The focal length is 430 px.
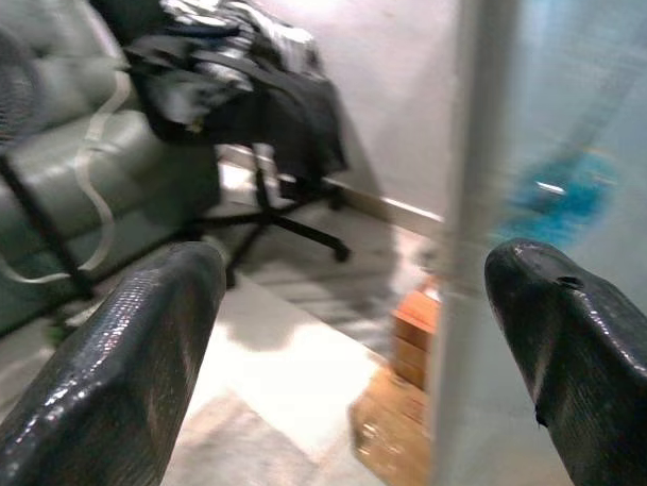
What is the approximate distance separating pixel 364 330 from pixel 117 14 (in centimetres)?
92.5

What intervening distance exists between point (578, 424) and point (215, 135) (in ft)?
3.35

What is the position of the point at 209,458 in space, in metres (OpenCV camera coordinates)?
(-0.229, 0.434, 0.868)

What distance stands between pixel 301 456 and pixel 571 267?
0.89 meters

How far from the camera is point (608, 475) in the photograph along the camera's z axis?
0.208 feet

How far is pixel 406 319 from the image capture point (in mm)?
879

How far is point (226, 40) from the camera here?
1.05 m

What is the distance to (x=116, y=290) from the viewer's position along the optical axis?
72mm

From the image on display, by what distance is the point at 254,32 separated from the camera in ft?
3.64

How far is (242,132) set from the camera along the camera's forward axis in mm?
1000

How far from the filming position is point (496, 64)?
0.22 meters

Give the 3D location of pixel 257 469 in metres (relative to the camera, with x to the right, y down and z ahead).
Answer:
(-0.129, 0.443, 0.843)

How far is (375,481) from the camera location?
81.1 cm

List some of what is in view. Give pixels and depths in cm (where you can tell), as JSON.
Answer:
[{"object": "grey-green sofa", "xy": [52, 200]}, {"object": "black office chair", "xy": [243, 94], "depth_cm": 94.9}]

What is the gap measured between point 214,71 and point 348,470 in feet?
2.82

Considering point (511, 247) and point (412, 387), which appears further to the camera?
point (412, 387)

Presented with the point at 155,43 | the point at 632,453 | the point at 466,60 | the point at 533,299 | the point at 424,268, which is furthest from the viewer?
the point at 424,268

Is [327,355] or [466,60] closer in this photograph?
[466,60]
